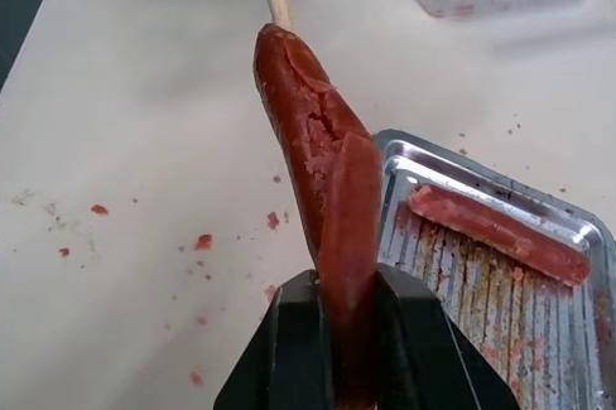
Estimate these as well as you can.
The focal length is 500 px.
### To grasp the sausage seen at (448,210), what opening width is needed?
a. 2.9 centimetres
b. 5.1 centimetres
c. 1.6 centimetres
c.

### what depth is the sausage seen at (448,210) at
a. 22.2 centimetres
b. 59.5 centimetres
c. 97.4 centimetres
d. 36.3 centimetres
a.

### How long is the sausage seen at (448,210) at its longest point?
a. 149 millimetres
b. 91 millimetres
b.

